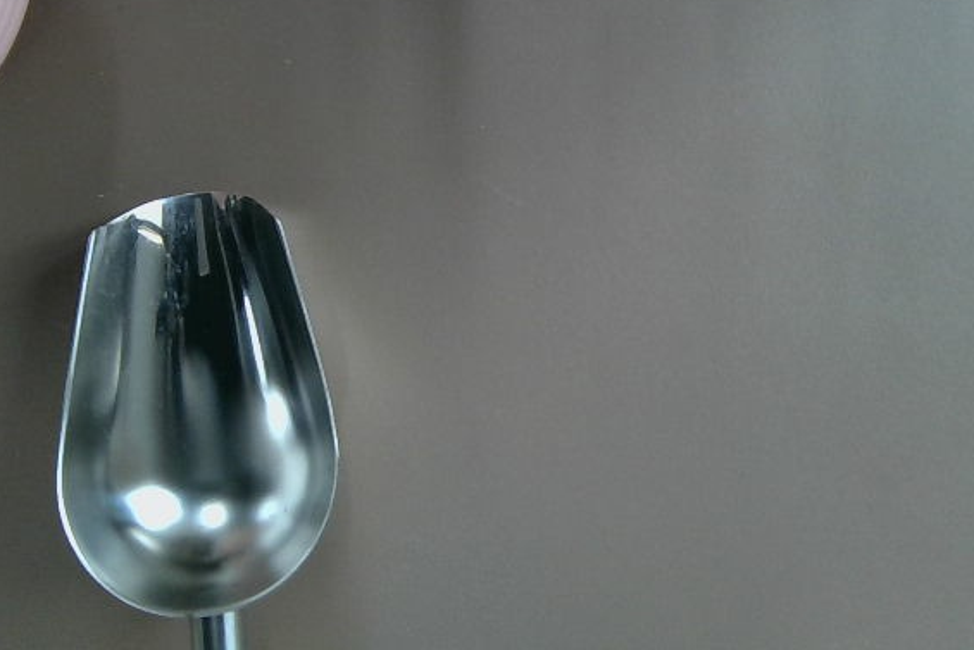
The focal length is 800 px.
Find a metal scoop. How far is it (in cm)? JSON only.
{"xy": [195, 469], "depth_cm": 28.7}
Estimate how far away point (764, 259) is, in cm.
31.9
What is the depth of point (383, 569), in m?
0.319
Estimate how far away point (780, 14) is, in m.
0.314
